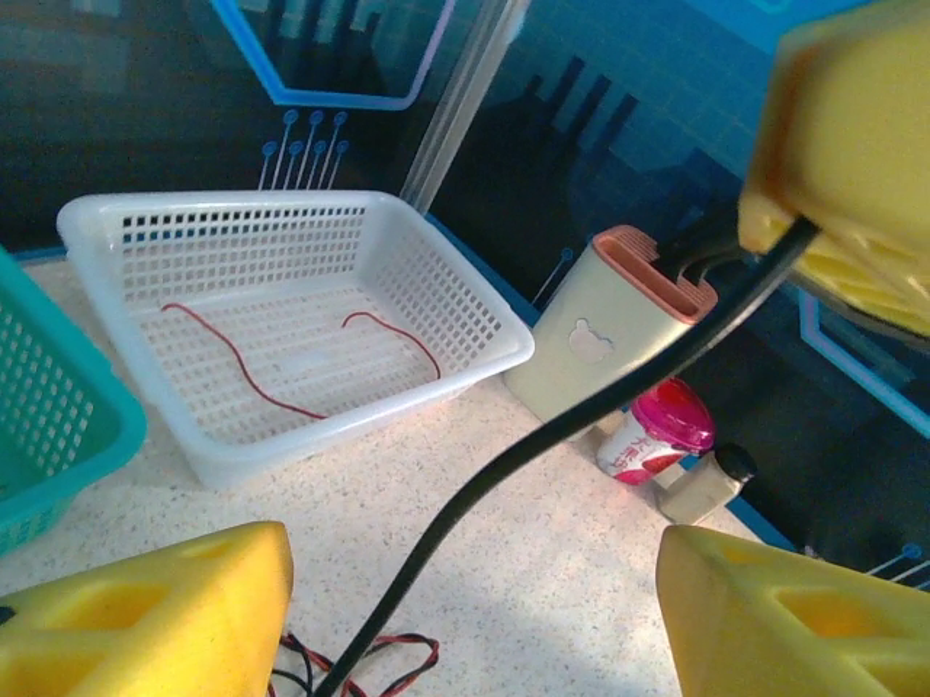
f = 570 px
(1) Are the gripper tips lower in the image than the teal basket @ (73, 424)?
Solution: Yes.
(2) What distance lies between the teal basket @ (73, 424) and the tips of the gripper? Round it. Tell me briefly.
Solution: Estimated at 34cm.
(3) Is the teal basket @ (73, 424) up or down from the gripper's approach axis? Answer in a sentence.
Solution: It's down in the gripper's frame.
